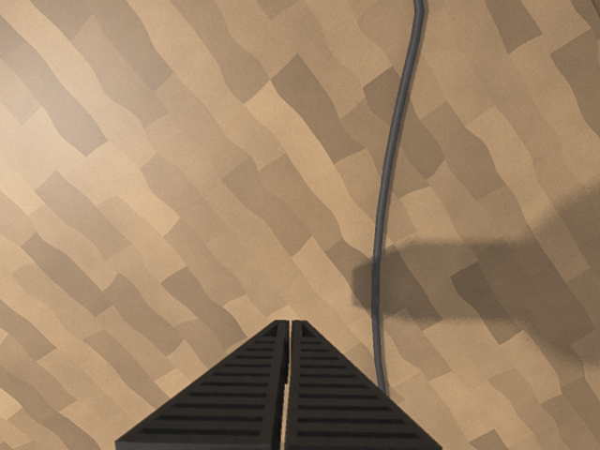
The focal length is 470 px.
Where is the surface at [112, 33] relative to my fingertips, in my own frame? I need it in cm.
left 6.7 cm, up 10.7 cm, forward 3.6 cm

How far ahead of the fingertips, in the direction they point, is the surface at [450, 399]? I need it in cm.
approximately 4.6 cm

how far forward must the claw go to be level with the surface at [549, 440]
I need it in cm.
approximately 4.8 cm

